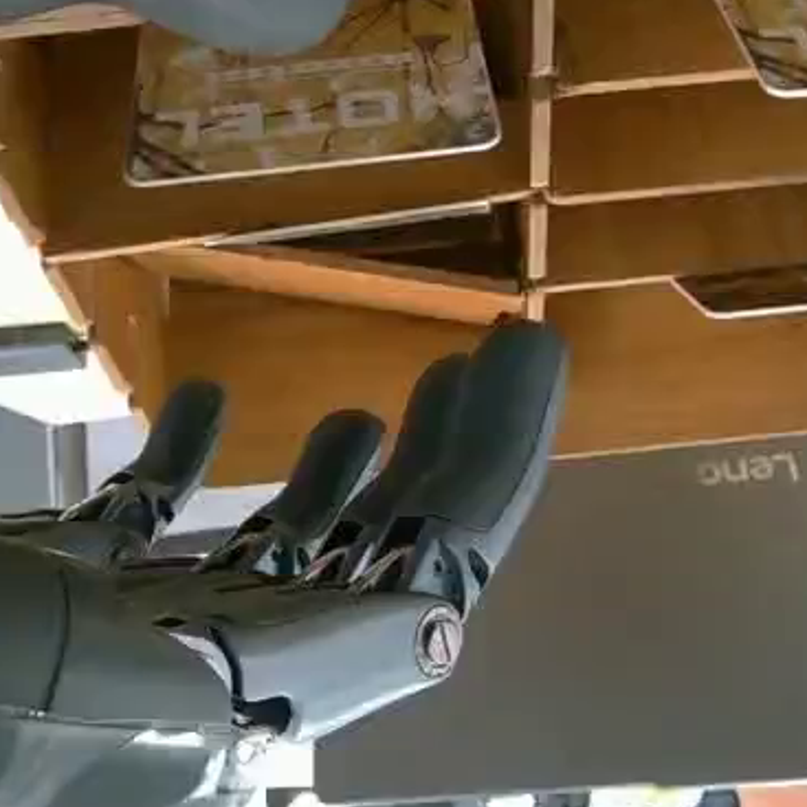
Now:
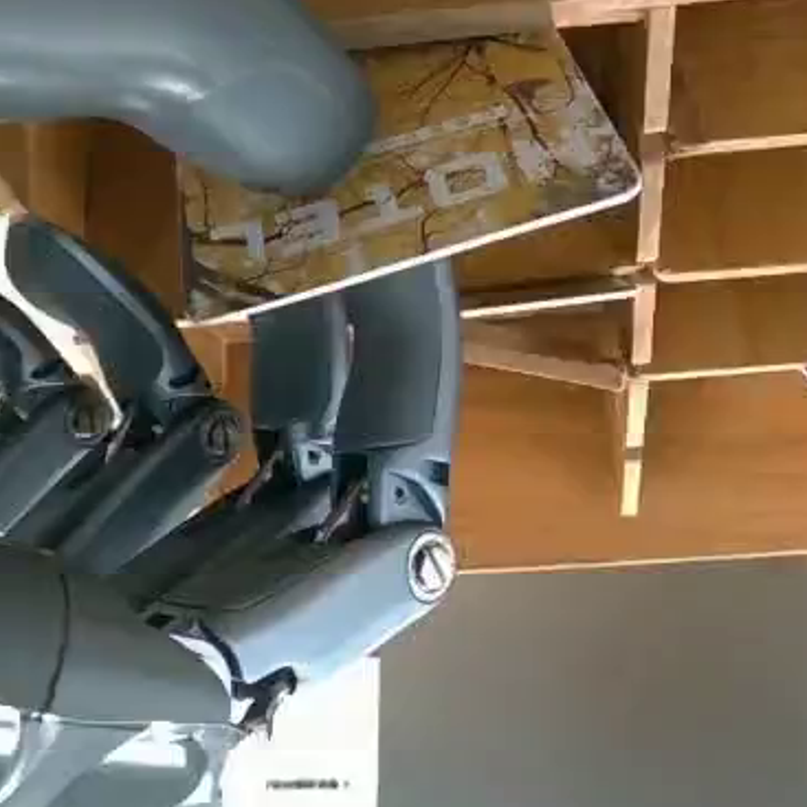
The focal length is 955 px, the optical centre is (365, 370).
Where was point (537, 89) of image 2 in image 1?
[440, 44]
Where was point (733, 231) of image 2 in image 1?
[609, 162]
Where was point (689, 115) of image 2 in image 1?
[569, 62]
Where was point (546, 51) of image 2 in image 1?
[451, 10]
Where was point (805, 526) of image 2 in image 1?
[685, 424]
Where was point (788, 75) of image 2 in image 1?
[650, 29]
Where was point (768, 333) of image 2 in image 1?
[643, 249]
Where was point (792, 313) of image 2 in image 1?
[663, 234]
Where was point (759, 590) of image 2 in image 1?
[652, 502]
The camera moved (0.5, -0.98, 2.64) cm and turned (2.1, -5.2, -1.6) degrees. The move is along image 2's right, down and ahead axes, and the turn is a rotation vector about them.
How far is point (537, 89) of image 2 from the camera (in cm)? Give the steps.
In image 1: (440, 44)
Lens distortion: small
With the camera's turn undone = (440, 44) rotated by (-2.1, 5.2, 1.6) degrees = (535, 82)
Parallax in y = 82 - 89 = -7 px, too small to triangulate
Depth by eye ~ 12.6 cm
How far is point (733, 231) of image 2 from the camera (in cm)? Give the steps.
In image 1: (609, 162)
Lens distortion: small
With the camera's turn undone = (609, 162) rotated by (-2.1, 5.2, 1.6) degrees = (707, 201)
Parallax in y = 201 - 231 = -30 px
Pixels from centre = 201 - 370 = -169 px
Depth = (focal length * move down - pixels from centre * move ahead) / parallax = (955 * (-0.98) - (-169) * 2.64) / (-30) = (-935.9 - (-446.16)) / (-30) = -489.74 / (-30) = 16.3 cm
